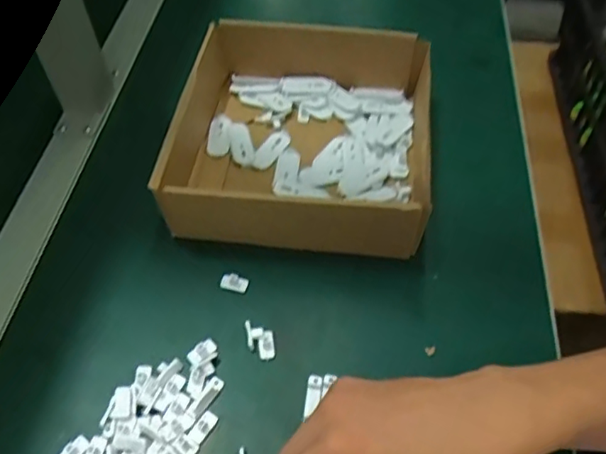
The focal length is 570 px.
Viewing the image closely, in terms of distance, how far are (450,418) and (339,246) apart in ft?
0.560

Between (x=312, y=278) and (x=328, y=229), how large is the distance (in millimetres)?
43

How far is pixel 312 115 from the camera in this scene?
53.9 cm

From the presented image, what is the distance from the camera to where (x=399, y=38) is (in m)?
0.514

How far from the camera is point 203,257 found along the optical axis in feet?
1.472

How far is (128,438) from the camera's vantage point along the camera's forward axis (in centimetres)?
36.1

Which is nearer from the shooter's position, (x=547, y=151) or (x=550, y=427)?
(x=550, y=427)

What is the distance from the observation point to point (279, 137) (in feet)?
1.716

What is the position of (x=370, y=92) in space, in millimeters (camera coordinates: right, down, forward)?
(65, -128, 544)

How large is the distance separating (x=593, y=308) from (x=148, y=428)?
538mm

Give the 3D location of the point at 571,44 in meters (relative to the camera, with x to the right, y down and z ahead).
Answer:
(0.431, -0.293, 0.914)

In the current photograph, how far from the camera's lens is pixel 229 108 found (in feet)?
1.847

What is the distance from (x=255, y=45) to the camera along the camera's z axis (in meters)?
0.535

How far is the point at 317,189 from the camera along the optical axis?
486 mm

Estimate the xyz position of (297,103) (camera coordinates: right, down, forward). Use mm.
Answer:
(-5, -118, 544)

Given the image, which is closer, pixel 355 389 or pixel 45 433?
pixel 355 389

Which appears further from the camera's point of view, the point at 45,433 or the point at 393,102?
the point at 393,102

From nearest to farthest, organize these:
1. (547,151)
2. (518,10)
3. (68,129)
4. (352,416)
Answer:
(352,416), (68,129), (547,151), (518,10)

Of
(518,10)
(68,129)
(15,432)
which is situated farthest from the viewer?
(518,10)

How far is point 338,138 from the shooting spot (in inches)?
20.49

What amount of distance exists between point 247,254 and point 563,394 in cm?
24.0

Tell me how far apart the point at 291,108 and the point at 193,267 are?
189 mm

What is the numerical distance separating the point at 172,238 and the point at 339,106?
204 mm
